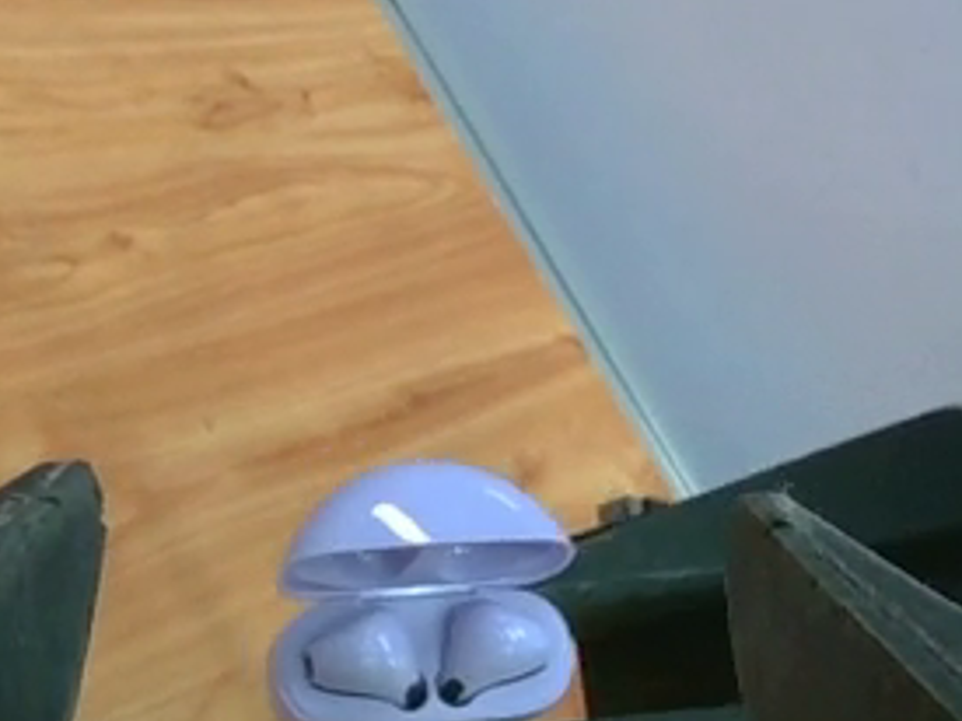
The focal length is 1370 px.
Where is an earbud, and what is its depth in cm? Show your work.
Location: (362, 659)
Opposite edges: (309, 641), (422, 666)
Apparent size = √((422 - 309)² + (666 - 641)²) = 116 px
Real size ≈ 1.8 cm
Distance = focal length × real size / apparent size = 1370 × 1.8 / 116 = 21.3 cm
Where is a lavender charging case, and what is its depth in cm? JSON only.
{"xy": [414, 537], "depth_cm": 20.5}
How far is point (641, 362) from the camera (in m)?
0.852
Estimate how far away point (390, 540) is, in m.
0.204
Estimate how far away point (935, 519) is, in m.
0.232
